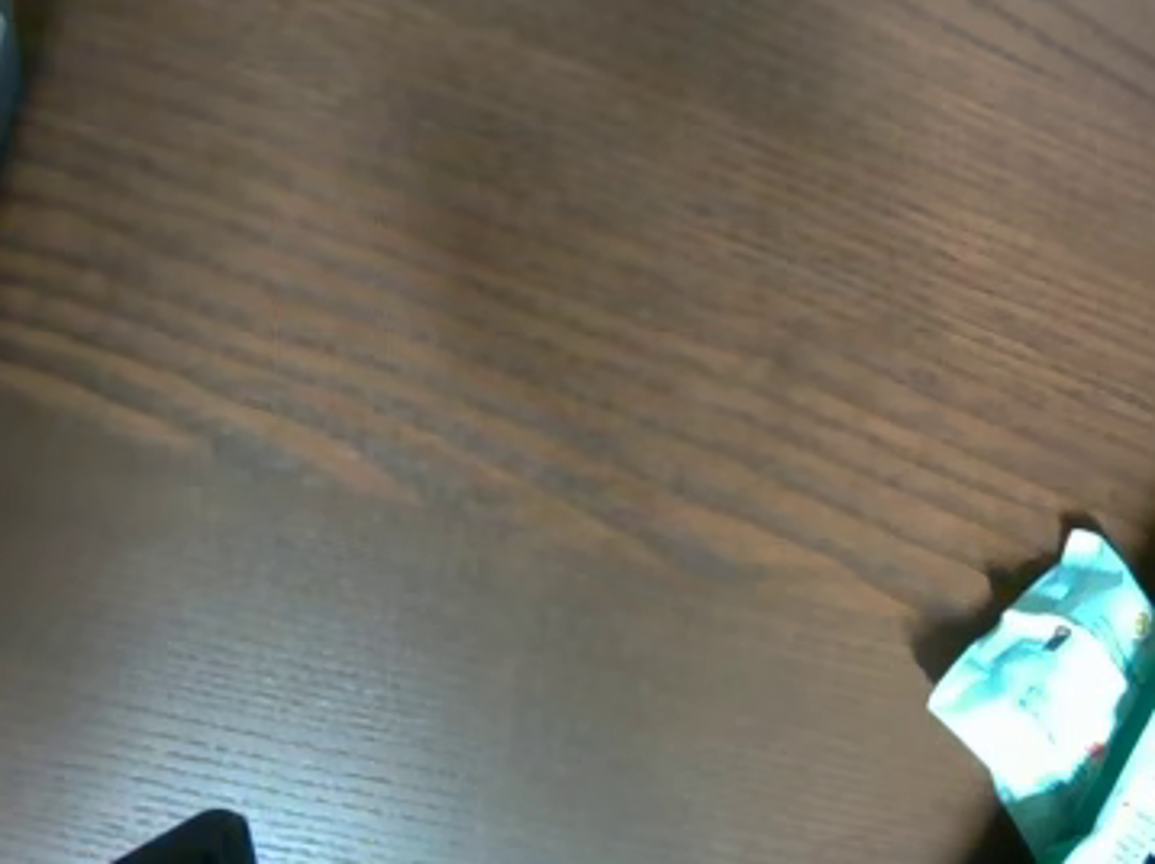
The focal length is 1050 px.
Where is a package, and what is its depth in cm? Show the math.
Position in the image: (1030, 691)
Opposite edges: (990, 776), (1146, 599)
Apparent span = √((1146 − 990)² + (776 − 599)²) = 236 px
Physical span ≈ 7.4 cm
Distance = focal length × physical span ÷ apparent span = 1050 × 7.4 ÷ 236 = 32.9 cm
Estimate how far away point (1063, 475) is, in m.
0.354
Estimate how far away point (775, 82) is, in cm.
33.2
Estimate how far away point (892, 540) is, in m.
0.339
